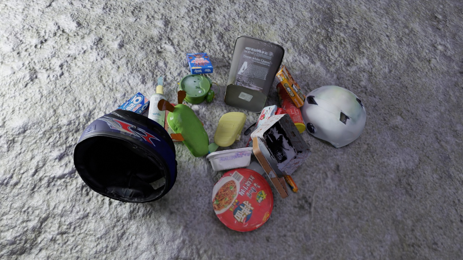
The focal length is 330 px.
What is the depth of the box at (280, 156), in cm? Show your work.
Endpoints: (250, 135), (287, 194)
Actual size ≈ 22.4 cm
Apparent size = sqrt((287 - 250)^2 + (194 - 135)^2) = 70 px
Distance from the camera = focal length * actual size / apparent size = 330 * 22.4 / 70 = 105.6 cm
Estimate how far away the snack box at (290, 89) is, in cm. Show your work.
Endpoints: (279, 69), (303, 104)
Actual size ≈ 15.8 cm
Apparent size = sqrt((303 - 279)^2 + (104 - 69)^2) = 42 px
Distance from the camera = focal length * actual size / apparent size = 330 * 15.8 / 42 = 124.1 cm
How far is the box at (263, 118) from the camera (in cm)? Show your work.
Endpoints: (245, 146), (284, 109)
Actual size ≈ 19.1 cm
Apparent size = sqrt((284 - 245)^2 + (146 - 109)^2) = 54 px
Distance from the camera = focal length * actual size / apparent size = 330 * 19.1 / 54 = 116.7 cm
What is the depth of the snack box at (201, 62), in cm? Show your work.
Endpoints: (188, 63), (211, 63)
Actual size ≈ 9.5 cm
Apparent size = 211 - 188 = 23 px
Distance from the camera = focal length * actual size / apparent size = 330 * 9.5 / 23 = 136.3 cm
